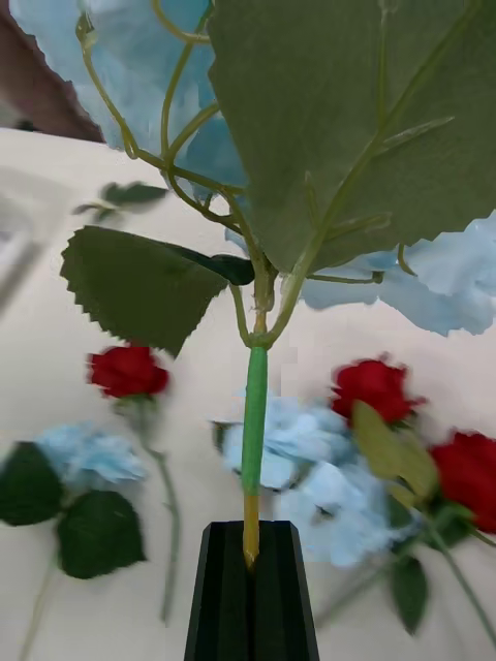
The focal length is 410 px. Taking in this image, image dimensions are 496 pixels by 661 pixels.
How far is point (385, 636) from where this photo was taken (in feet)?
1.13

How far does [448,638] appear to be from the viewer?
33.1 cm

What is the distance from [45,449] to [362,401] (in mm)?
336

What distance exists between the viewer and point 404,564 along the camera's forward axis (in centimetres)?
35.1

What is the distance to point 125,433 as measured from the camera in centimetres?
50.0

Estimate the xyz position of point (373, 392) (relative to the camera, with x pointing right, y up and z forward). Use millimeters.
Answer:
(115, -54, 357)

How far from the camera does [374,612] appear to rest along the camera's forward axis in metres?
0.35

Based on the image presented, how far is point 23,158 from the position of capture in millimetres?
808

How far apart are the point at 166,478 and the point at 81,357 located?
0.722 ft

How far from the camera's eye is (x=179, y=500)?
1.467 feet

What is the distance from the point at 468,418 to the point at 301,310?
0.681 feet

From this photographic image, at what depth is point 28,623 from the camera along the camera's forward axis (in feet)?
1.49

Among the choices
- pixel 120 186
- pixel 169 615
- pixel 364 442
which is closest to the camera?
pixel 364 442

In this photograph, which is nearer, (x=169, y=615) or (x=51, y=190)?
(x=169, y=615)

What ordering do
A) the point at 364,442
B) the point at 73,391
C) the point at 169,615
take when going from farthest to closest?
the point at 73,391 > the point at 169,615 > the point at 364,442

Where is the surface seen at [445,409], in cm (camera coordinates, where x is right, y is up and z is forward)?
(19.8, -7.6, 39.3)

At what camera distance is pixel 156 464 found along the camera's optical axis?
0.47 m

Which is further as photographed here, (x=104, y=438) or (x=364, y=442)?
(x=104, y=438)

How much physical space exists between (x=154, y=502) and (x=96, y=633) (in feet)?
0.47

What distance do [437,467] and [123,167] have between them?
2.121 feet

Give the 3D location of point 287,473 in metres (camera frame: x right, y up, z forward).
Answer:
(0.037, -0.117, 0.334)

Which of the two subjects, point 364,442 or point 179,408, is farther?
point 179,408

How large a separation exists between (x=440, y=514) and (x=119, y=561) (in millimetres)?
328
